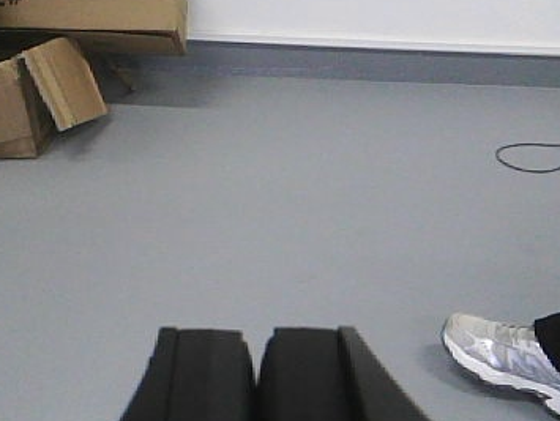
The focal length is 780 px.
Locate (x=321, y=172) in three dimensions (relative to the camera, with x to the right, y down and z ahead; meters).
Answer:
(0.100, -0.093, 1.918)

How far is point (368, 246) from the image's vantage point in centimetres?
166.9

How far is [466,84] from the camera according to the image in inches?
93.51

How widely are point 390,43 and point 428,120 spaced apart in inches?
11.61

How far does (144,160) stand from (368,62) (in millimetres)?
798

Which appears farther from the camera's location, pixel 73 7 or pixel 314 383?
pixel 73 7

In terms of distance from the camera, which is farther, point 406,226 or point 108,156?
point 108,156

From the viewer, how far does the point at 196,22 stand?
230.9cm

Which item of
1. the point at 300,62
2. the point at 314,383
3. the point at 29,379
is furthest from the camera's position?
the point at 300,62

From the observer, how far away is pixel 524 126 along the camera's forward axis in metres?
2.16

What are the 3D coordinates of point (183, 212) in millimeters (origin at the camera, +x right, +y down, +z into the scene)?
(-216, 4, 1752)

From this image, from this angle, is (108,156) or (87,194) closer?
(87,194)

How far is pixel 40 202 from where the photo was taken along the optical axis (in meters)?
1.76

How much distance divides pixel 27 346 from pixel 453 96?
1.44m

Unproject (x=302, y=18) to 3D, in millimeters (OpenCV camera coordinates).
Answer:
(65, -567, 2287)

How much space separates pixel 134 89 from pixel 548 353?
1.42m

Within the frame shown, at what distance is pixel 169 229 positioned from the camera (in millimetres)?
1692

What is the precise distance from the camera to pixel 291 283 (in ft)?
5.11

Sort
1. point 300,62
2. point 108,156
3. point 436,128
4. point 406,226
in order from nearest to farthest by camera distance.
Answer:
point 406,226 → point 108,156 → point 436,128 → point 300,62

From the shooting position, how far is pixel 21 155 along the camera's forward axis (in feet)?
6.28

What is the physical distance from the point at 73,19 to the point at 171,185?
514mm

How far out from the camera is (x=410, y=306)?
1.52 meters

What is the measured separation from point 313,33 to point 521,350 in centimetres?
129.5
